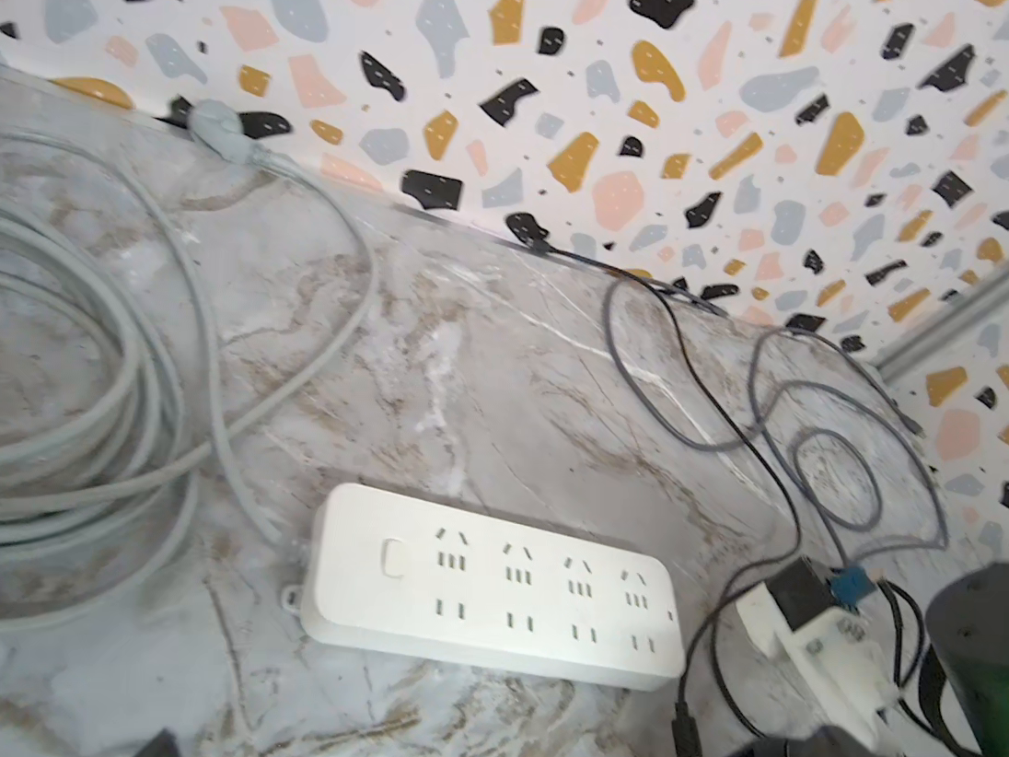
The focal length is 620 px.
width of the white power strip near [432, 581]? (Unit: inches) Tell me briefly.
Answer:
My estimate is 3.1 in.
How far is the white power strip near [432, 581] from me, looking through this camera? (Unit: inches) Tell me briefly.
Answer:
I'd say 13.0 in.
